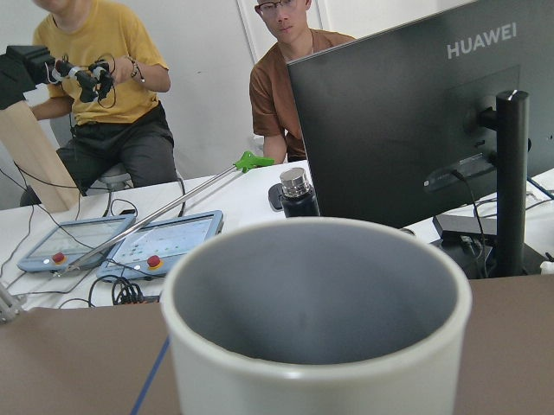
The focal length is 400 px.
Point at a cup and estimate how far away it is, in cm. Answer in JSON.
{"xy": [297, 316], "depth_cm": 15.3}
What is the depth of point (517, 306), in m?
0.525
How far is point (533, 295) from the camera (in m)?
0.534
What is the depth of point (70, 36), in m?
1.603
